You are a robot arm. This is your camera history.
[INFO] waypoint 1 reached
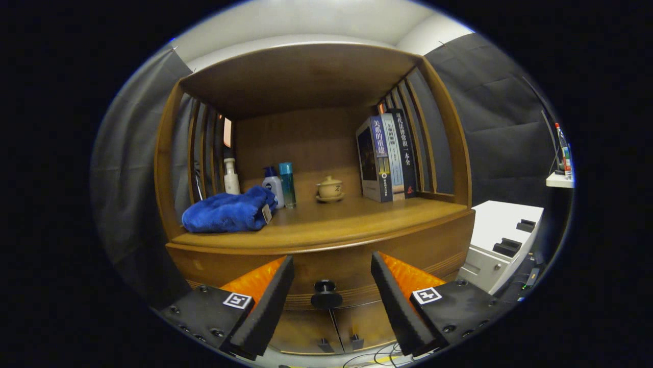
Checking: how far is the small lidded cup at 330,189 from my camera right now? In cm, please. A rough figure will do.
49 cm

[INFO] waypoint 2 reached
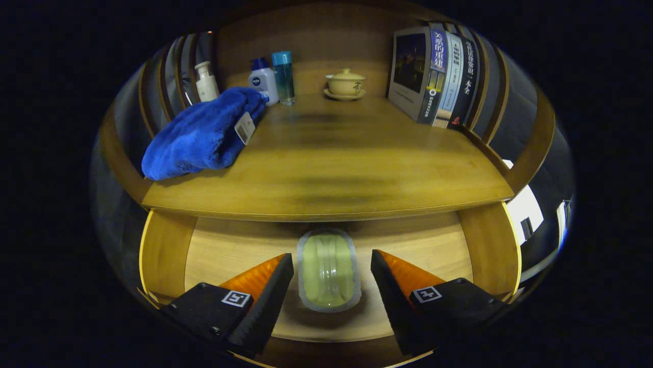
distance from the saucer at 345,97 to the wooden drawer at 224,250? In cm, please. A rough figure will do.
40 cm

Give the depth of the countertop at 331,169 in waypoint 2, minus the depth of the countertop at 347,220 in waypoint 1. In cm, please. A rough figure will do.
-13 cm

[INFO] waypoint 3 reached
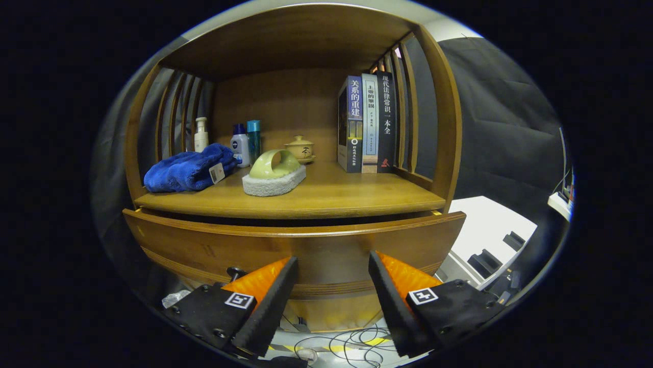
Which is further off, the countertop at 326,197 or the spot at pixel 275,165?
the spot at pixel 275,165

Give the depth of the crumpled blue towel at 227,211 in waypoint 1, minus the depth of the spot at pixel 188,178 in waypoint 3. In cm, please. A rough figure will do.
5 cm

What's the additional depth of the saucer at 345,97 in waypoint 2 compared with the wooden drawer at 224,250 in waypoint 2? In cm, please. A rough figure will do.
7 cm

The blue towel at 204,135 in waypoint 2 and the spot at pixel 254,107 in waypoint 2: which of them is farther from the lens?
the spot at pixel 254,107 in waypoint 2

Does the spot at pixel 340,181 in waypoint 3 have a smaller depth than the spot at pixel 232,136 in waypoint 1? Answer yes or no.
yes

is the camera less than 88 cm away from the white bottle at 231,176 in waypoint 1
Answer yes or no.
yes

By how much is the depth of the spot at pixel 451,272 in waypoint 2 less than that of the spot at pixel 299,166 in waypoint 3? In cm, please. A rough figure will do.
12 cm

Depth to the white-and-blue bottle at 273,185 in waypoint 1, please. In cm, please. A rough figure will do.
49 cm

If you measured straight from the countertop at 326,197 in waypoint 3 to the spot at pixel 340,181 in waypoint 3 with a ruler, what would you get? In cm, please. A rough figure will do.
8 cm

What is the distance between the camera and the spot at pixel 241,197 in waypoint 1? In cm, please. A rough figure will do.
33 cm

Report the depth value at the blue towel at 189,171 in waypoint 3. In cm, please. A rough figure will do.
20 cm

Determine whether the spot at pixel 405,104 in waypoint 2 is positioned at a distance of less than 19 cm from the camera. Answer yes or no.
no

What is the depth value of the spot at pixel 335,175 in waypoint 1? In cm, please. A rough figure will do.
59 cm

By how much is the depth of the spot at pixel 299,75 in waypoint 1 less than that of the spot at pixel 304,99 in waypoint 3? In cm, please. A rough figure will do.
13 cm

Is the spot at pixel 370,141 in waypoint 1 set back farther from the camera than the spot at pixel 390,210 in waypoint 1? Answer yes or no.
yes

